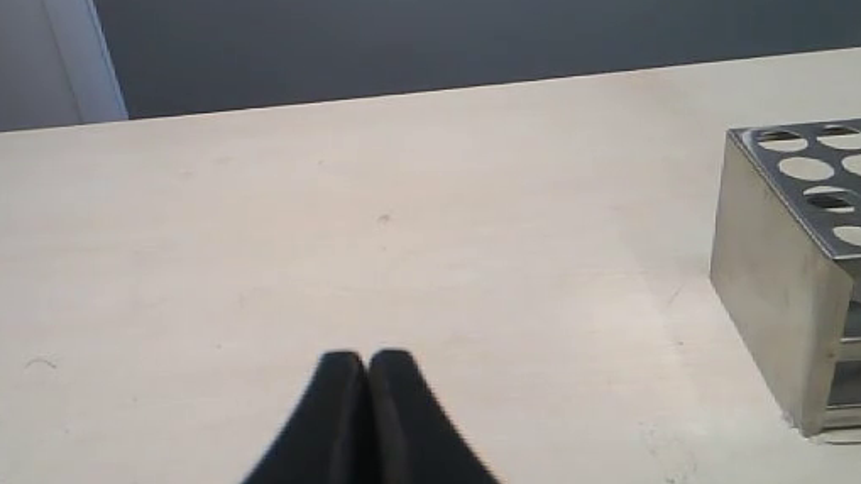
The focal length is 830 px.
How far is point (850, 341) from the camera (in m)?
0.322
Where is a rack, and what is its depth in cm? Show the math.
Pixel: (773, 264)
Opposite edges: (805, 124), (805, 435)
Size in pixels = 435 - 124 = 311 px
Real size ~ 14.7 cm
Distance from the camera = focal length * real size / size in pixels = 830 * 14.7 / 311 = 39.2 cm
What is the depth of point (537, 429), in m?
0.366
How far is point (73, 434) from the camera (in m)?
0.399
